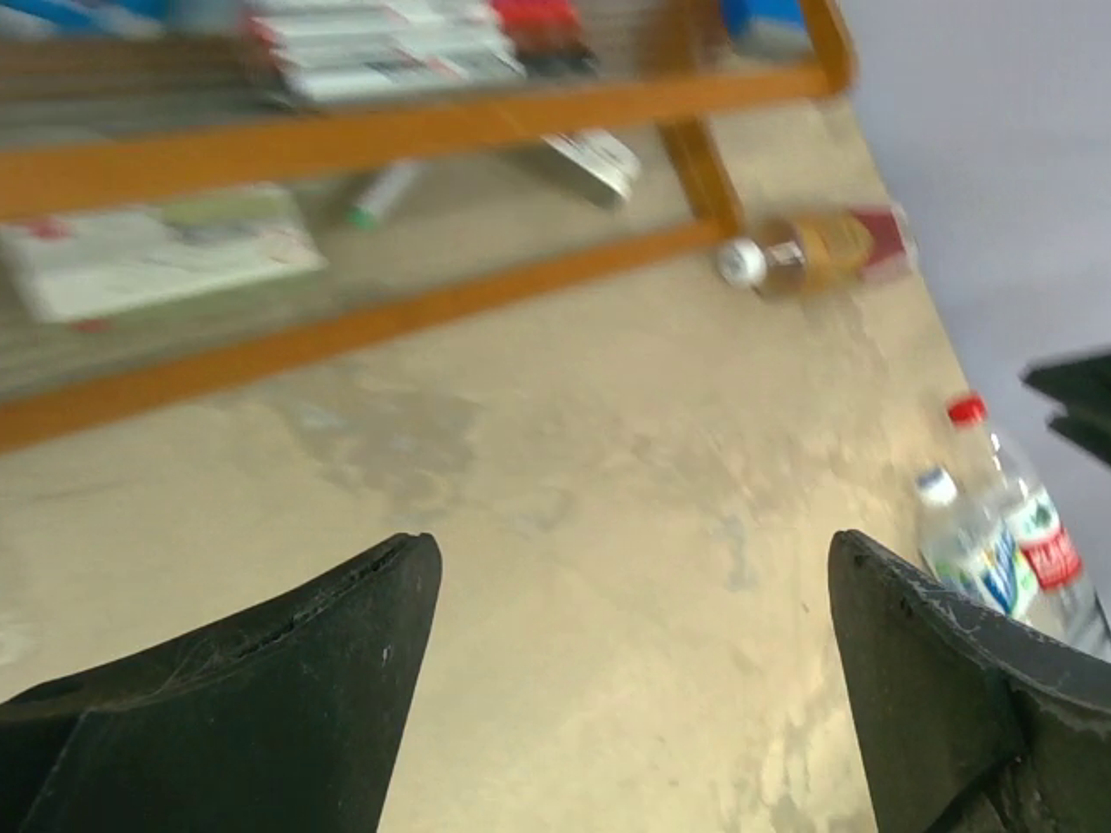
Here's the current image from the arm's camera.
I'm about to grab the bottle @ x=818, y=250. How wide is it? Reply in plain English. 5.7 cm or so.
Say which is nearer to the lens: the bottle @ x=818, y=250 or the red label @ x=1049, y=554. Reply in plain English. The closer one is the bottle.
In the actual world, the red label @ x=1049, y=554 is how far from the bottle @ x=818, y=250? Reply in plain English. Approximately 34.9 cm.
